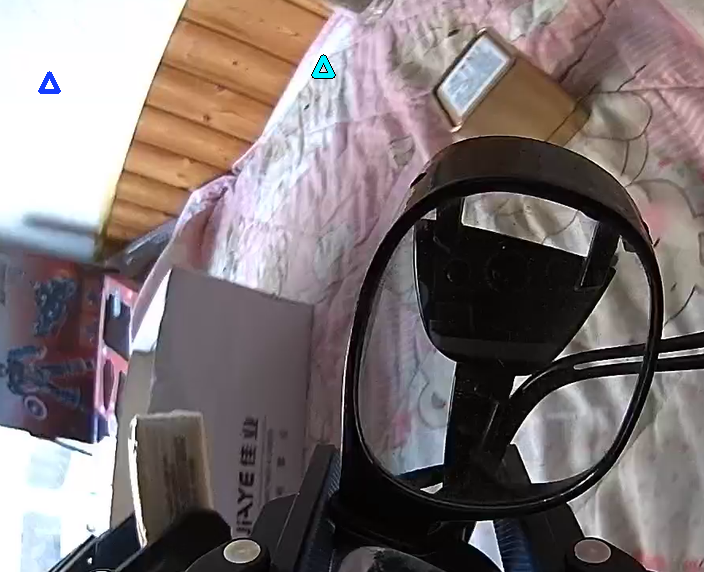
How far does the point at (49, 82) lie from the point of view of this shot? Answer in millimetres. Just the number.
669
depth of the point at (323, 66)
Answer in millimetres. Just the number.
610
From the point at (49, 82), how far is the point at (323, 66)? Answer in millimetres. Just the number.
488
